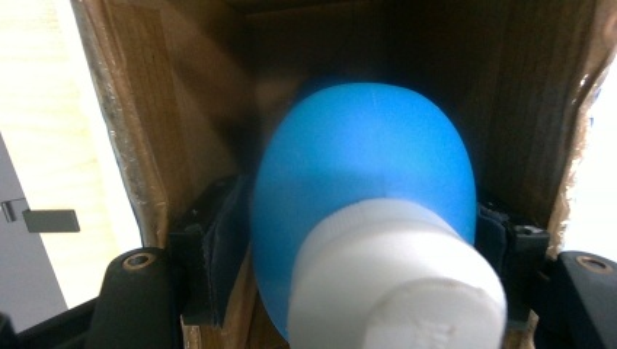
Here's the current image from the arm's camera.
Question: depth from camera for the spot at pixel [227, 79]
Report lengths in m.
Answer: The spot at pixel [227, 79] appears at a camera distance of 0.140 metres.

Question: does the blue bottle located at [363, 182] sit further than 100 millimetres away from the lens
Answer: no

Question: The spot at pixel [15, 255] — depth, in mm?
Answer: The z-distance from the camera to the spot at pixel [15, 255] is 287 millimetres.

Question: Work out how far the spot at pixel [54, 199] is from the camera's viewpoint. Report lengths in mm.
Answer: Along the camera's viewing axis, the spot at pixel [54, 199] is 265 millimetres out.

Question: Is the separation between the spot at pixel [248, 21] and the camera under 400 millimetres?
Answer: yes

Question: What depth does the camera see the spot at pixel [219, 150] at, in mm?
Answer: The range from the camera to the spot at pixel [219, 150] is 105 millimetres.

